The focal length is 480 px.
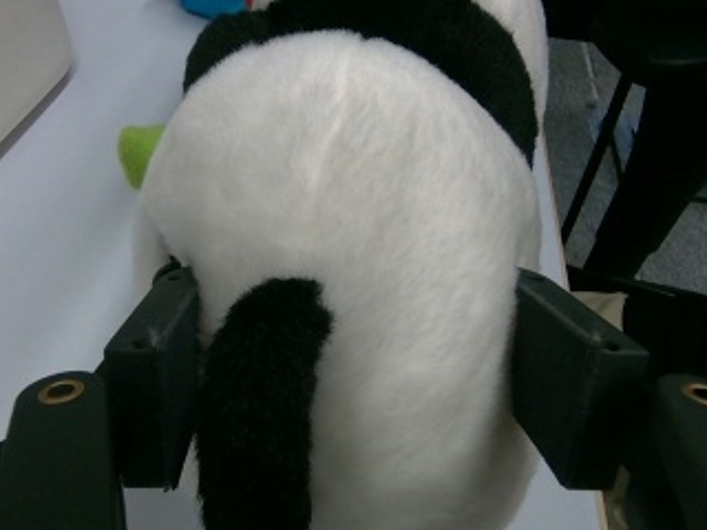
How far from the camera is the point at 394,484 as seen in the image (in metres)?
0.080

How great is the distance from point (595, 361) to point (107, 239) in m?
0.220

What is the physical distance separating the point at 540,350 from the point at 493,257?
0.68 inches

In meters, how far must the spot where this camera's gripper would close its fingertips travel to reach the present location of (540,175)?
0.212

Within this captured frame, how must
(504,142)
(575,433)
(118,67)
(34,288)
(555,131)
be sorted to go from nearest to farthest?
1. (575,433)
2. (504,142)
3. (34,288)
4. (118,67)
5. (555,131)

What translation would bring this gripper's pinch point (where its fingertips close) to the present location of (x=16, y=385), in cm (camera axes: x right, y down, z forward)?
(-13.5, 4.1, 6.7)

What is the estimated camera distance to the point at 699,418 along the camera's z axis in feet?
0.206

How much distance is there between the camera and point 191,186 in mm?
85

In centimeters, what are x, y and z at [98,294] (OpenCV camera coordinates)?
(-11.6, 1.4, 20.8)

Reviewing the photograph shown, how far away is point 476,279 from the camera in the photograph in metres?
0.084

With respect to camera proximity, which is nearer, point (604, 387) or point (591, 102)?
point (604, 387)

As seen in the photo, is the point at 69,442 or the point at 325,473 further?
the point at 325,473

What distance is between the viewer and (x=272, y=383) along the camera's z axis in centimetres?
6.8

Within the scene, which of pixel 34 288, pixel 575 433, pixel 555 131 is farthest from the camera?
pixel 555 131

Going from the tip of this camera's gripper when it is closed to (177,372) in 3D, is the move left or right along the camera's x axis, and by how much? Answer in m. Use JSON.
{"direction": "left", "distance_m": 0.027}

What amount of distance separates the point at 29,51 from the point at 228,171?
24.7 cm

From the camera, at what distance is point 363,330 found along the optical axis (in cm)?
7.7

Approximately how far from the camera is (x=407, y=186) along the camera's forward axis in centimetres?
8.1

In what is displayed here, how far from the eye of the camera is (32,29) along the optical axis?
9.55 inches

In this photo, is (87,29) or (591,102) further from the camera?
(591,102)

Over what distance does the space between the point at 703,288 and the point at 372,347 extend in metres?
1.308

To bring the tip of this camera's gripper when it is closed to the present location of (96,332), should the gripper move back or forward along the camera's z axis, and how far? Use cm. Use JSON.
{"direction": "forward", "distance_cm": 8.4}

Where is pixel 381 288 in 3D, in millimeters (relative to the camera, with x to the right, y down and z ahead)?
(4, 4, 78)

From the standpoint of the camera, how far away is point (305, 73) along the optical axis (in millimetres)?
83

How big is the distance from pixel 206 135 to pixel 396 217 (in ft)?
0.122

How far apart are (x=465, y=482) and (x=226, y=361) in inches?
1.87

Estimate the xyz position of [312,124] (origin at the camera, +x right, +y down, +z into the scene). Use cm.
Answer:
(-0.7, -2.3, 7.9)
